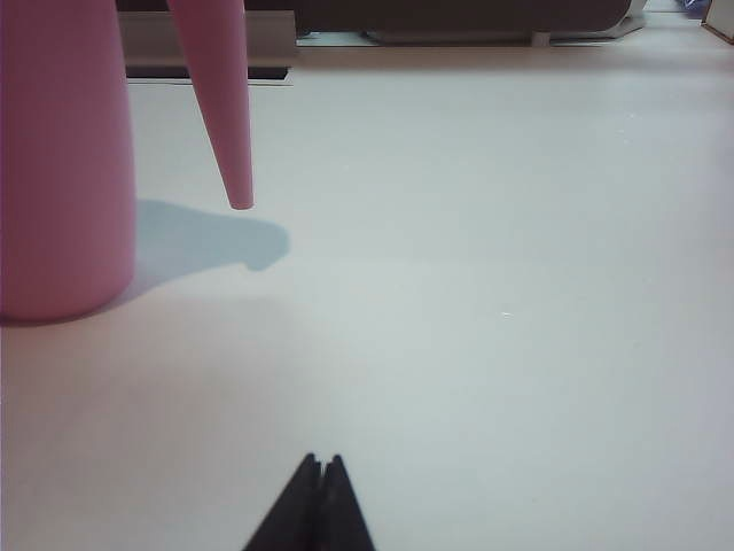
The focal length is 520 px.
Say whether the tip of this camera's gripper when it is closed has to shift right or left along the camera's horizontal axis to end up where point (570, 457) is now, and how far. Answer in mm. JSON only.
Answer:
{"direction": "right", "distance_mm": 95}

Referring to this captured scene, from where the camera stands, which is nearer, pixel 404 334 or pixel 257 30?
pixel 404 334

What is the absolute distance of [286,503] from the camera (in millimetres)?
84

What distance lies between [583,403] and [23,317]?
30.4cm

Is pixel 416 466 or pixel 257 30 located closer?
pixel 416 466

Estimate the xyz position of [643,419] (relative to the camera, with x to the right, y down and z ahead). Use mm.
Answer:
(125, 67, 242)

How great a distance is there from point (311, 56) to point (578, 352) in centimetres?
56.3

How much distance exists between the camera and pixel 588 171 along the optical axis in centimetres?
43.2

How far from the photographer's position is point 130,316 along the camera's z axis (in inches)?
11.90

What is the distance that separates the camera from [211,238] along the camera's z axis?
36.3 cm

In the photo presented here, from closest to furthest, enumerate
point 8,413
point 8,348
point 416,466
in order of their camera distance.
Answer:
point 416,466 → point 8,413 → point 8,348

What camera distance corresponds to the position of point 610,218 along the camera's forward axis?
376 millimetres

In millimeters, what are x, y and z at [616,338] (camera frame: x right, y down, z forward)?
(131, 35, 283)

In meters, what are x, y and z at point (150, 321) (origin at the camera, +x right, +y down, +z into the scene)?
(-0.127, 0.027, 0.298)

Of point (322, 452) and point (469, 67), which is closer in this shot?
point (322, 452)

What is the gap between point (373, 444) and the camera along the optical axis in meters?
0.23

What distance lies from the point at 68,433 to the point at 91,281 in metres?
0.09

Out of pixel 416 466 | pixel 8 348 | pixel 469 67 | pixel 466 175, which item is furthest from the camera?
pixel 469 67

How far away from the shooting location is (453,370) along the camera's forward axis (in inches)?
10.51

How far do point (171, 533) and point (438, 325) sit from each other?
0.533 feet

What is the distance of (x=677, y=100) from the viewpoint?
55.3 cm

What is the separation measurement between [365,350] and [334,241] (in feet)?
0.34

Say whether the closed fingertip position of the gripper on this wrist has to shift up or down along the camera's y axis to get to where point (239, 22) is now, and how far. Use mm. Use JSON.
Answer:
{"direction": "up", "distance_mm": 150}

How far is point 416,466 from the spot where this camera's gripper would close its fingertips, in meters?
0.14

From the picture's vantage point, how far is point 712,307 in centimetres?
30.2

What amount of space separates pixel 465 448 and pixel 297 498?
16.2cm

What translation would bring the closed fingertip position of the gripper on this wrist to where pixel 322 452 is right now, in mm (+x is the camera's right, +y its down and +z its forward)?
(-13, 42, 135)
